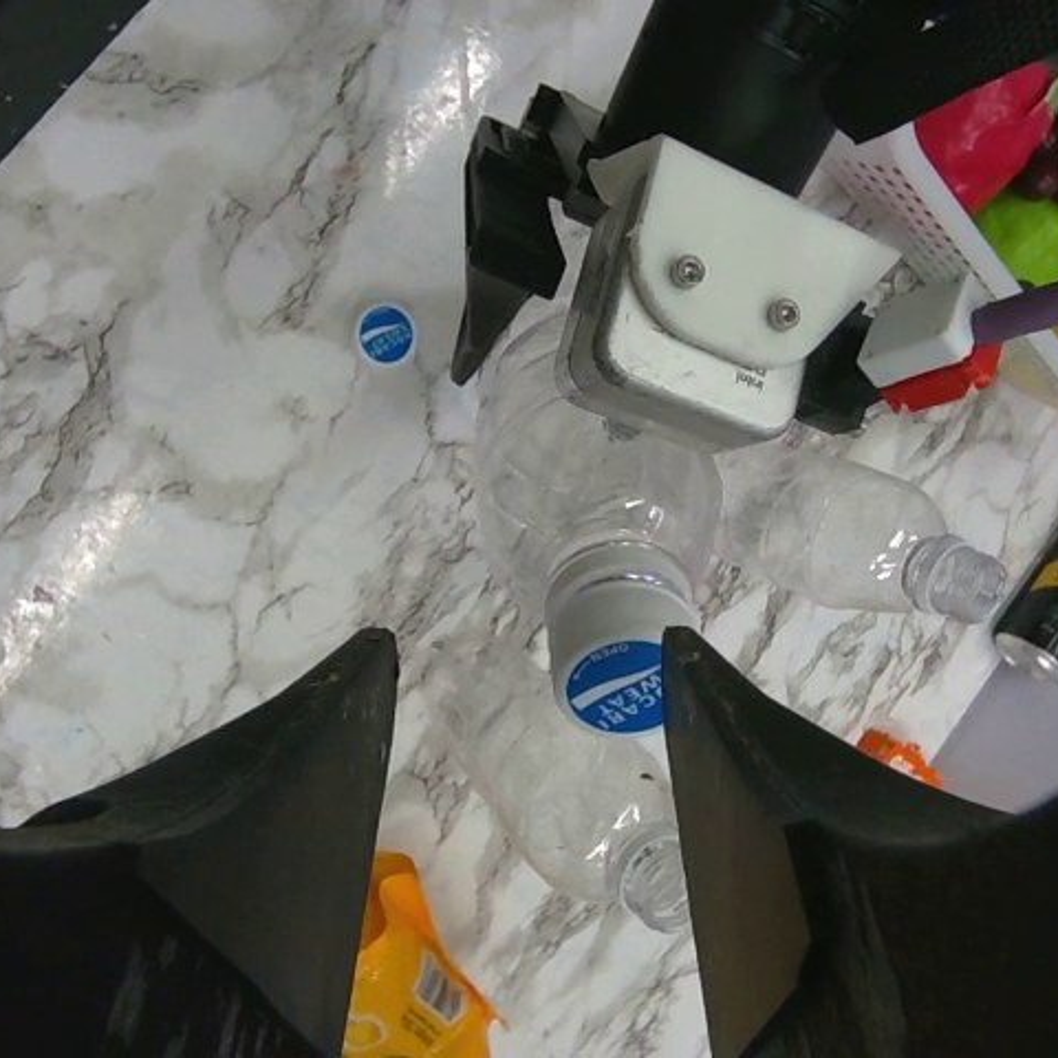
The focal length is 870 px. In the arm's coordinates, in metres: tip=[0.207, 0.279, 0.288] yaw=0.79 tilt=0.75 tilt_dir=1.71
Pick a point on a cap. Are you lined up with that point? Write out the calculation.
Cap: at (611, 600)
Going straight down, the gripper lands at: (240, 420)
Offset right in the image ≈ 0.021 m
Offset up in the image ≈ 0.003 m
Image right, in the arm's axes = (cos(yaw), sin(yaw)) = (cos(0.79), sin(0.79)) = (0.704, 0.710)
Image up, in the arm's axes = (-sin(yaw), cos(yaw)) = (-0.710, 0.704)
Move = offset right * image right + offset up * image up = 0.021 * (0.704, 0.710) + 0.003 * (-0.710, 0.704) = (0.013, 0.017) m
Goal = tip + move = (0.207, 0.279) + (0.013, 0.017) = (0.220, 0.296) m
Distance to move = sqrt(0.013^2 + 0.017^2) = 0.021 m
Lined up (within 0.02 m)? 0.021 >= 0.02, so no
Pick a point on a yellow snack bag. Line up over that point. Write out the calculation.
Yellow snack bag: at (415, 1008)
Going straight down, the gripper lands at: (240, 420)
Offset right in the image ≈ 0.038 m
Offset up in the image ≈ -0.285 m
Image right, in the arm's axes = (cos(yaw), sin(yaw)) = (cos(0.79), sin(0.79)) = (0.704, 0.710)
Image up, in the arm's axes = (-sin(yaw), cos(yaw)) = (-0.710, 0.704)
Move = offset right * image right + offset up * image up = 0.038 * (0.704, 0.710) + (-0.285) * (-0.710, 0.704) = (0.229, -0.174) m
Goal = tip + move = (0.207, 0.279) + (0.229, -0.174) = (0.436, 0.105) m
Distance to move = sqrt(0.229^2 + (-0.174)^2) = 0.288 m
Lined up to begin with (within 0.02 m)? 0.288 >= 0.02, so no
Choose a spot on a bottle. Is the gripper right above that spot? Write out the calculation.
Bottle: at (843, 534)
Going straight down, the gripper lands at: (240, 420)
Offset right in the image ≈ 0.205 m
Offset up in the image ≈ -0.043 m
Image right, in the arm's axes = (cos(yaw), sin(yaw)) = (cos(0.79), sin(0.79)) = (0.704, 0.710)
Image up, in the arm's axes = (-sin(yaw), cos(yaw)) = (-0.710, 0.704)
Move = offset right * image right + offset up * image up = 0.205 * (0.704, 0.710) + (-0.043) * (-0.710, 0.704) = (0.175, 0.115) m
Goal = tip + move = (0.207, 0.279) + (0.175, 0.115) = (0.382, 0.394) m
Distance to move = sqrt(0.175^2 + 0.115^2) = 0.209 m
Lined up (within 0.02 m)? 0.209 >= 0.02, so no
